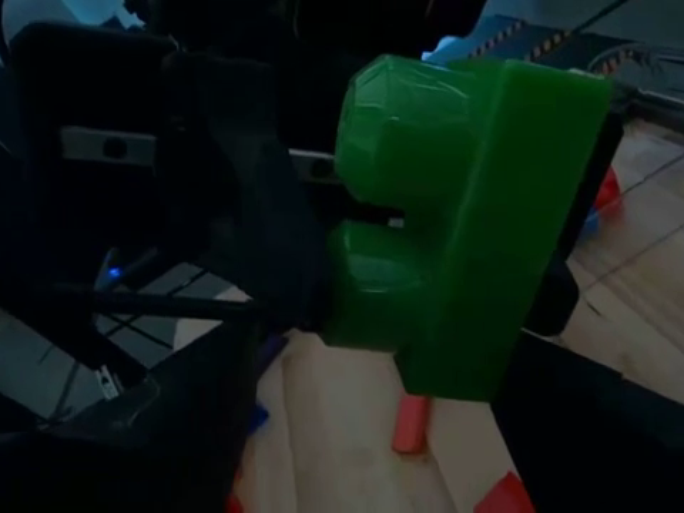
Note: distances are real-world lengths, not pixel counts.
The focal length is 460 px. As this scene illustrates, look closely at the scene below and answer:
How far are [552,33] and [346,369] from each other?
2962 millimetres

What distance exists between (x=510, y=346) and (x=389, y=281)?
2.7 centimetres

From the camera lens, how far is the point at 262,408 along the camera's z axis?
52.9 centimetres

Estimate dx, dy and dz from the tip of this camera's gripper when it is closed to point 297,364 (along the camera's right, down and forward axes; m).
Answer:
(-0.064, 0.114, 0.460)

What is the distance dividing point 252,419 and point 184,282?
1.452ft

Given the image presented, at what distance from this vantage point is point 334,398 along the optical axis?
498 mm

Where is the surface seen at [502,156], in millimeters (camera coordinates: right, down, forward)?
(25, -16, 74)

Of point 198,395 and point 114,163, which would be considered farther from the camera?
point 114,163

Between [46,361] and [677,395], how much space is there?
149.02 inches

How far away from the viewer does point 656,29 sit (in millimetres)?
2225

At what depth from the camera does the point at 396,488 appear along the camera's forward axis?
0.391 meters

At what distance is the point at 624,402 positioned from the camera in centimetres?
6.7

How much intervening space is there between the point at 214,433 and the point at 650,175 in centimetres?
54.4

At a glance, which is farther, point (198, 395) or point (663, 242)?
point (663, 242)

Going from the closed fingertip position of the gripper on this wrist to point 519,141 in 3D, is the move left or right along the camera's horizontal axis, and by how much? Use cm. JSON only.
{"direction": "right", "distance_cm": 2.1}

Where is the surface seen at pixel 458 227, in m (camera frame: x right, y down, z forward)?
(0.020, -0.005, 0.079)

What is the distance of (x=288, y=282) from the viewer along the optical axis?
8.4 centimetres

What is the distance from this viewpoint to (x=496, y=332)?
8.6 centimetres

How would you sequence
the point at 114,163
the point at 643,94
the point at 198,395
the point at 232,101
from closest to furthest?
the point at 198,395 < the point at 232,101 < the point at 114,163 < the point at 643,94

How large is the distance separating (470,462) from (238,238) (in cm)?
34.2

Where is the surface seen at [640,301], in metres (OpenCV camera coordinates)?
(0.252, 0.038, 0.396)

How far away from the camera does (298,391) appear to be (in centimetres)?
53.4

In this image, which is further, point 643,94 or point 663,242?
point 643,94

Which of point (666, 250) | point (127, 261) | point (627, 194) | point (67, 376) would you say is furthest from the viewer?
point (67, 376)

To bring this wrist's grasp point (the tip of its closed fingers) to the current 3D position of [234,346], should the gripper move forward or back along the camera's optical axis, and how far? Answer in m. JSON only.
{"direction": "back", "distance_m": 0.022}

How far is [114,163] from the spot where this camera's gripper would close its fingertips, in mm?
92

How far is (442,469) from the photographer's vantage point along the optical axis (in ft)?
1.257
